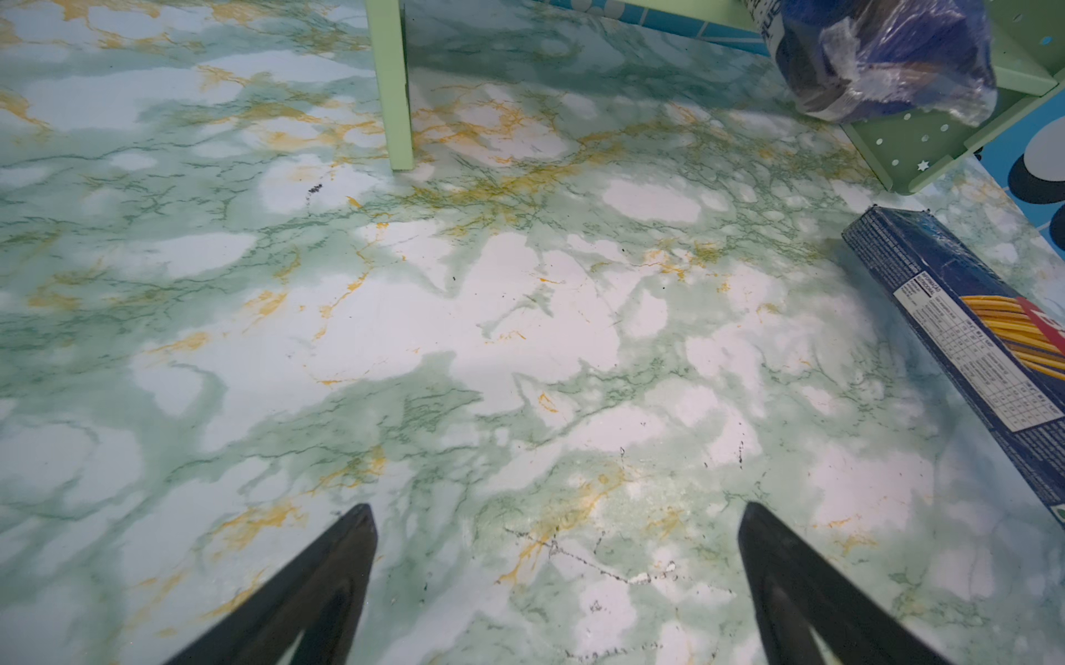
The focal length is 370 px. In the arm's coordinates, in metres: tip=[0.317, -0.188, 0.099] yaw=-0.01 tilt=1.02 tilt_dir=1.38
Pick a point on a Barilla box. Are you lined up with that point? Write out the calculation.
Barilla box: at (996, 344)
Spot straight below the gripper: (499, 533)
Error right in the picture ≈ 0.279 m
Error up in the picture ≈ 0.087 m
Picture right, in the arm's axes = (cos(yaw), sin(yaw)) = (cos(-0.01), sin(-0.01)) = (1.000, -0.010)
Picture up, in the arm's axes = (-sin(yaw), cos(yaw)) = (0.010, 1.000)
Move = error right × picture right + error up × picture up = 0.279 × (1.000, -0.010) + 0.087 × (0.010, 1.000) = (0.280, 0.084) m
Target = tip + move = (0.317, -0.188) + (0.280, 0.084) = (0.597, -0.104) m
Distance to move = √(0.280² + 0.084²) = 0.292 m
Lined up (within 0.02 m)? 0.292 ≥ 0.02, so no
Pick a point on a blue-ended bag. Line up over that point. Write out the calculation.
Blue-ended bag: at (871, 59)
Spot straight below the gripper: (499, 533)
Error right in the picture ≈ 0.099 m
Error up in the picture ≈ 0.131 m
Picture right, in the arm's axes = (cos(yaw), sin(yaw)) = (cos(-0.01), sin(-0.01)) = (1.000, -0.010)
Picture up, in the arm's axes = (-sin(yaw), cos(yaw)) = (0.010, 1.000)
Move = error right × picture right + error up × picture up = 0.099 × (1.000, -0.010) + 0.131 × (0.010, 1.000) = (0.100, 0.130) m
Target = tip + move = (0.317, -0.188) + (0.100, 0.130) = (0.417, -0.058) m
Distance to move = √(0.100² + 0.130²) = 0.164 m
Lined up before the move (within 0.02 m)? 0.164 ≥ 0.02, so no
